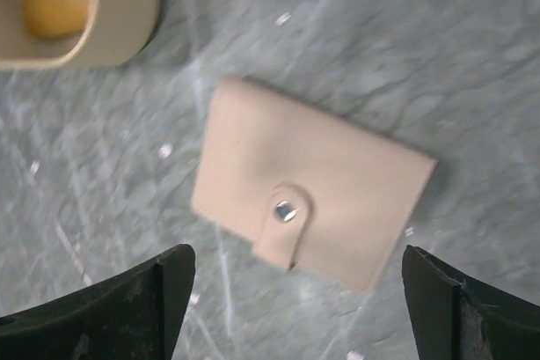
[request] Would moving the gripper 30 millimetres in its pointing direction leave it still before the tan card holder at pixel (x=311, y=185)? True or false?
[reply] true
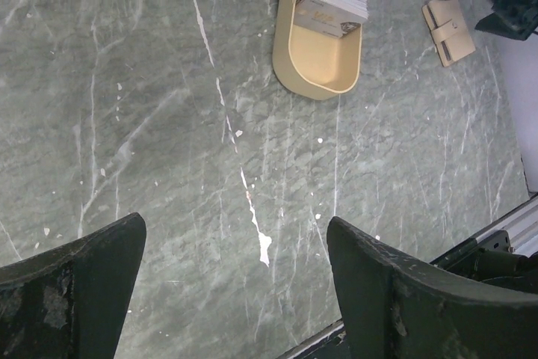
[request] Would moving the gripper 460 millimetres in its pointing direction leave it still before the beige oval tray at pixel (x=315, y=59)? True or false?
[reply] false
